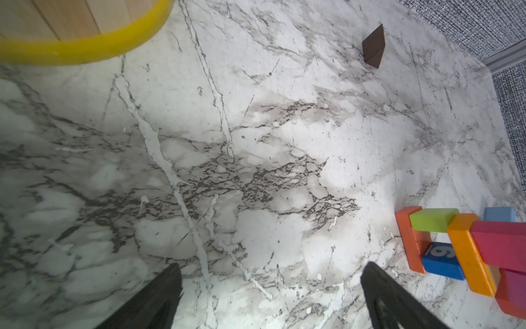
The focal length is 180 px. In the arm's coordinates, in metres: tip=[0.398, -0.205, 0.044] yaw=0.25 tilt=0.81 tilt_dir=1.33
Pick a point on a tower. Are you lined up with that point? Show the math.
Tower: at (444, 244)
Going straight down, the gripper lands at: (244, 259)
Error right in the picture ≈ 0.207 m
Error up in the picture ≈ -0.001 m
Picture right, in the arm's axes = (cos(yaw), sin(yaw)) = (cos(0.25), sin(0.25)) = (0.969, 0.247)
Picture up, in the arm's axes = (-sin(yaw), cos(yaw)) = (-0.247, 0.969)
Move = error right * picture right + error up * picture up = 0.207 * (0.969, 0.247) + (-0.001) * (-0.247, 0.969) = (0.201, 0.050) m
Goal = tip + move = (0.398, -0.205) + (0.201, 0.050) = (0.599, -0.155) m
Length of the move = sqrt(0.201^2 + 0.050^2) = 0.207 m
Lined up (within 0.02 m)? 0.207 >= 0.02, so no
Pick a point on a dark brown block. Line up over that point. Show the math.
Dark brown block: at (373, 49)
Going straight down, the gripper lands at: (244, 259)
Error right in the picture ≈ 0.154 m
Error up in the picture ≈ 0.212 m
Picture right, in the arm's axes = (cos(yaw), sin(yaw)) = (cos(0.25), sin(0.25)) = (0.969, 0.247)
Picture up, in the arm's axes = (-sin(yaw), cos(yaw)) = (-0.247, 0.969)
Move = error right * picture right + error up * picture up = 0.154 * (0.969, 0.247) + 0.212 * (-0.247, 0.969) = (0.097, 0.243) m
Goal = tip + move = (0.398, -0.205) + (0.097, 0.243) = (0.495, 0.038) m
Length of the move = sqrt(0.097^2 + 0.243^2) = 0.262 m
Already lined up (within 0.02 m)? 0.262 >= 0.02, so no
